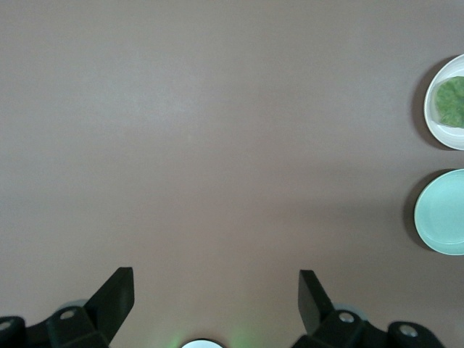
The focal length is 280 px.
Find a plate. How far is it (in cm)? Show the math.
Position in the image: (438, 217)
Opposite edges: (438, 177), (438, 251)
Size in the image = 251 - 177 = 74 px
Actual size ≈ 17.1 cm
Depth = focal length * actual size / size in the image = 280 * 17.1 / 74 = 64.7 cm
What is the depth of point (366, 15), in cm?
56.8
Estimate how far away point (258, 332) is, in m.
0.70
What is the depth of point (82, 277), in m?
0.69
